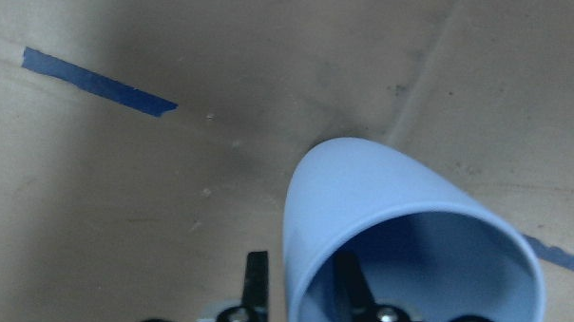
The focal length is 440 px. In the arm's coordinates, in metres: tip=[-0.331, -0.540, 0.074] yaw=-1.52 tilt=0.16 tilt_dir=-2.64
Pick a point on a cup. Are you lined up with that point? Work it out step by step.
Cup: pixel (439, 258)
Where the gripper would land: (286, 190)
Gap right in the picture ≈ 0.059 m
Gap up in the picture ≈ -0.009 m
Picture right, in the arm's axes = (cos(yaw), sin(yaw)) = (cos(-1.52), sin(-1.52)) = (0.051, -0.999)
Picture up, in the arm's axes = (-sin(yaw), cos(yaw)) = (0.999, 0.051)
Move = gap right × picture right + gap up × picture up = 0.059 × (0.051, -0.999) + (-0.009) × (0.999, 0.051) = (-0.006, -0.059) m
New position = tip + move = (-0.331, -0.540) + (-0.006, -0.059) = (-0.337, -0.599) m
Length of the move = √((-0.006)² + (-0.059)²) = 0.059 m
Lined up (within 0.02 m)? 0.059 ≥ 0.02, so no
